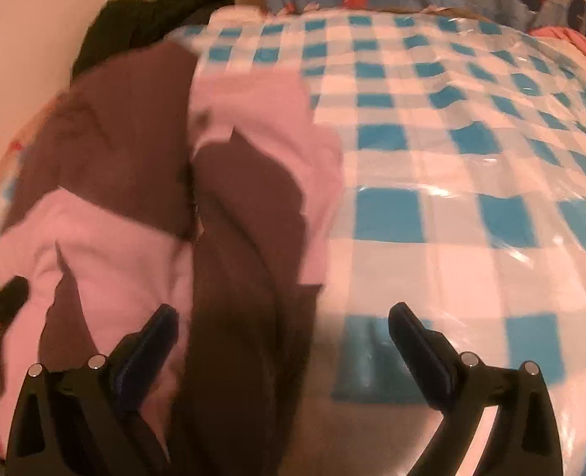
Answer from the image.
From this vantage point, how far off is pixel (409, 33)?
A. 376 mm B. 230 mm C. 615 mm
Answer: A.
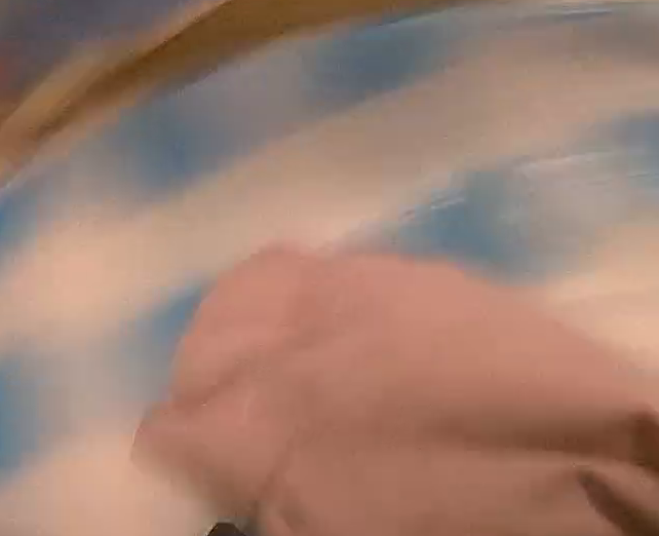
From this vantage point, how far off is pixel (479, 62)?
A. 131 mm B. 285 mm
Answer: B.
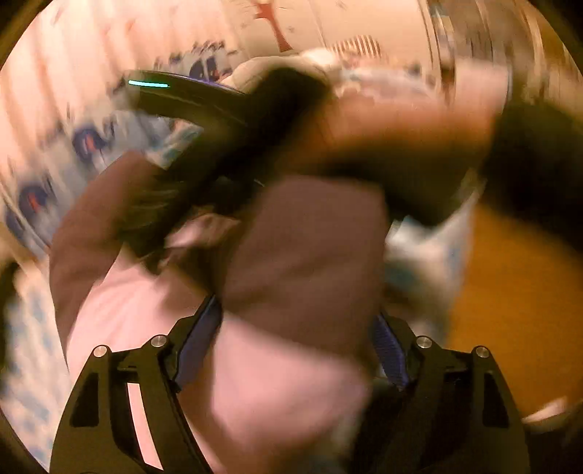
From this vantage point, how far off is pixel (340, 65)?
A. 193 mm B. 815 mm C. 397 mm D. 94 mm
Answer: C.
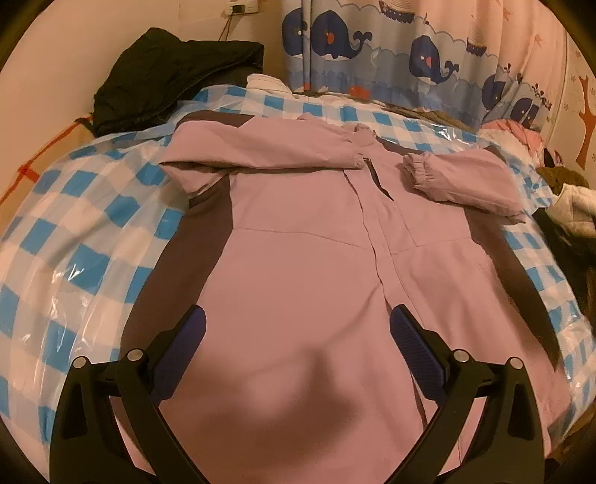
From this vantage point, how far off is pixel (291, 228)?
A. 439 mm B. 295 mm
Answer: B.
